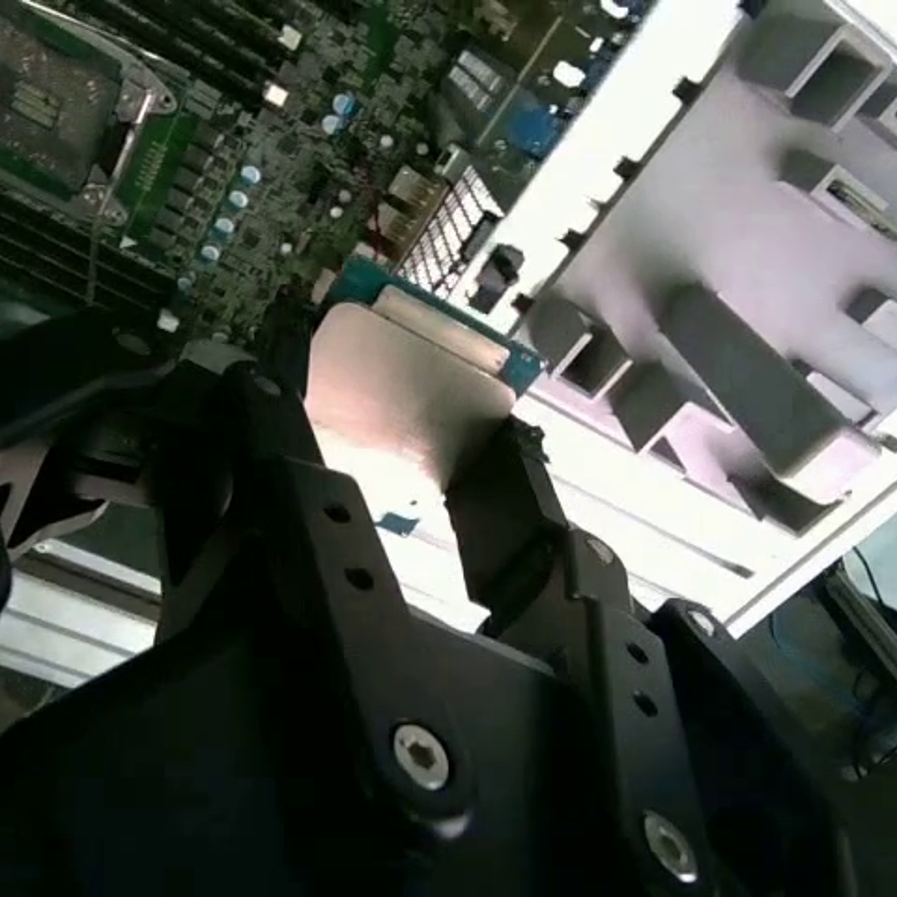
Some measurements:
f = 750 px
[request] Say the depth of the grey fixture block @ <811, 447>. In m, please. Just the number.
[reply] 0.26
[request] gripper aperture needed for the grey fixture block @ <811, 447>, in m? Just the number.
[reply] 0.03
